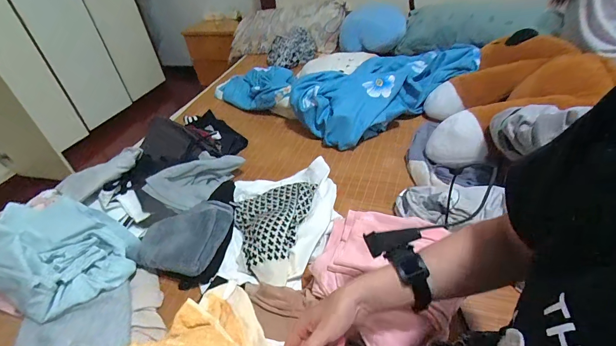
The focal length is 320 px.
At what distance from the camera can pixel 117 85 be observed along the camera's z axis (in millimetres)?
2135

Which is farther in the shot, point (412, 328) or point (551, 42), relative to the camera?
point (551, 42)

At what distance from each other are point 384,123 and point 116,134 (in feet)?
6.33

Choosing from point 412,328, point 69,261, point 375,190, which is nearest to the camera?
point 412,328

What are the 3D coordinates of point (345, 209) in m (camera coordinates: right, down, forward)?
(0.098, 0.096, 0.830)

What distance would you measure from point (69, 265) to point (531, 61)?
4.456 feet

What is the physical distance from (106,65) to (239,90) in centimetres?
131.4

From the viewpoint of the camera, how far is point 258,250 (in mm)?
658

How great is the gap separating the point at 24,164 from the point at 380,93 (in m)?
1.88

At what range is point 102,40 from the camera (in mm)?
2005

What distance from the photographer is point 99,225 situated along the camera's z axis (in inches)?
28.20

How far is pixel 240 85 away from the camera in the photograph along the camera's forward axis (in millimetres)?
1350

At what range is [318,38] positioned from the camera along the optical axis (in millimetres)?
1676

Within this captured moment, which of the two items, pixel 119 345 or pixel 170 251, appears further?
pixel 170 251

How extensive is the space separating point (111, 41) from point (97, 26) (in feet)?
0.34

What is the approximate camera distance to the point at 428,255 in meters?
0.41

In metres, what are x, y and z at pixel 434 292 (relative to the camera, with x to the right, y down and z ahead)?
(0.162, 0.153, 0.406)

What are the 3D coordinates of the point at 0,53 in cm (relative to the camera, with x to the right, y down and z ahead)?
(-150.6, -58.6, 155.8)

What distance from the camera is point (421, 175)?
0.87m

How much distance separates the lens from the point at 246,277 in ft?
2.17

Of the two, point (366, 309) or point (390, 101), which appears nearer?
point (366, 309)

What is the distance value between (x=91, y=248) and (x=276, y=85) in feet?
2.54

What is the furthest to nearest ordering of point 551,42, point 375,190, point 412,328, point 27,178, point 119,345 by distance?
1. point 27,178
2. point 551,42
3. point 375,190
4. point 119,345
5. point 412,328
